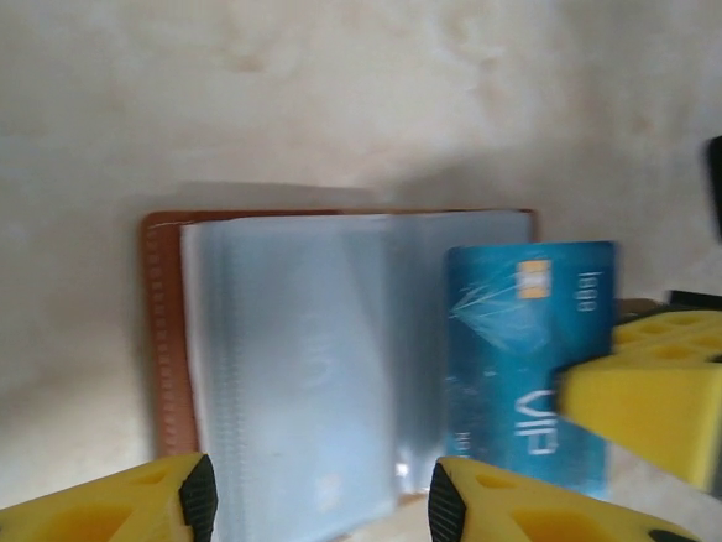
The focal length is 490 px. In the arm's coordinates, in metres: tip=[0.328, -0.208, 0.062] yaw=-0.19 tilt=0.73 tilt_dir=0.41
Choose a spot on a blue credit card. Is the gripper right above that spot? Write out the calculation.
Blue credit card: at (530, 359)
Going straight down, the gripper lands at: (235, 428)
Gap right in the picture ~ 0.079 m
Gap up in the picture ~ 0.014 m
Picture right, in the arm's axes = (cos(yaw), sin(yaw)) = (cos(-0.19), sin(-0.19)) = (0.982, -0.189)
Picture up, in the arm's axes = (-sin(yaw), cos(yaw)) = (0.189, 0.982)
Move = gap right * picture right + gap up * picture up = 0.079 * (0.982, -0.189) + 0.014 * (0.189, 0.982) = (0.080, -0.001) m
Target = tip + move = (0.328, -0.208) + (0.080, -0.001) = (0.408, -0.209) m
Distance to move = sqrt(0.080**2 + (-0.001)**2) = 0.080 m
Lined up (within 0.02 m)? 0.080 >= 0.02, so no
